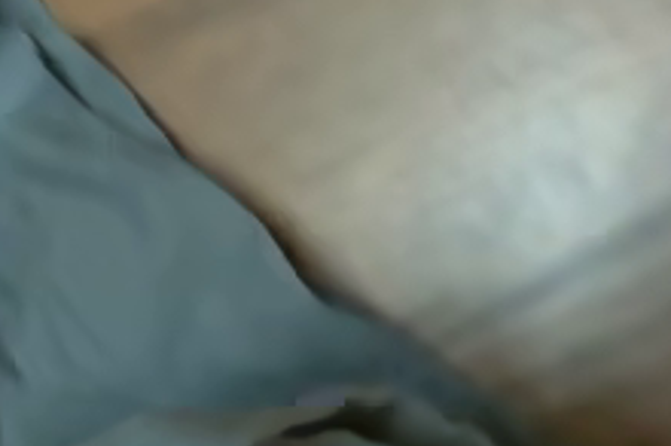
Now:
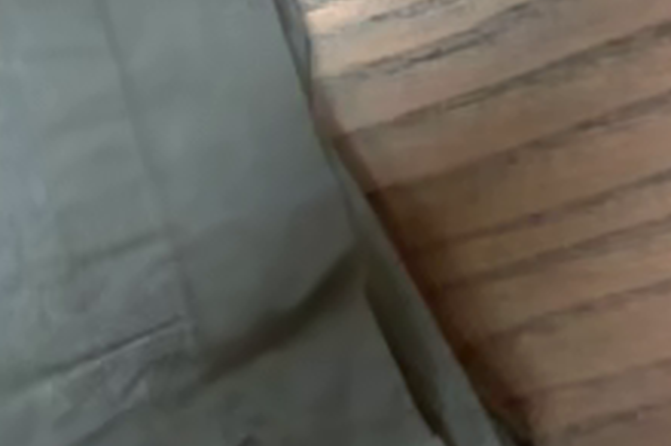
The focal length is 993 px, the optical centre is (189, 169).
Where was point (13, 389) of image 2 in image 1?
out of view
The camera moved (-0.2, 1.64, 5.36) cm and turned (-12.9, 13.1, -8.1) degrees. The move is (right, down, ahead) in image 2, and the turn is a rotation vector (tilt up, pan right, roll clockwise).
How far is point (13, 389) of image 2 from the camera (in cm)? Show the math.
Match in image 1: out of view, so can't triangulate
Estimated depth ≈ 18.7 cm
